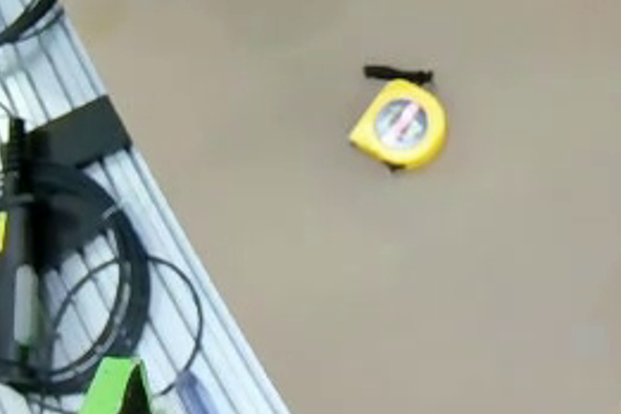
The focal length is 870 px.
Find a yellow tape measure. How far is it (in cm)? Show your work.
Position in the image: (405, 129)
Endpoints: (366, 109), (447, 130)
Span in pixels = √((447 − 366)² + (130 − 109)²) = 84 px
Real span ≈ 6.1 cm
Distance = focal length × real span ÷ span in pixels = 870 × 6.1 ÷ 84 = 63.2 cm
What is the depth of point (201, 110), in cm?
66.9
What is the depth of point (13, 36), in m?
0.865
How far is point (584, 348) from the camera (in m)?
0.565
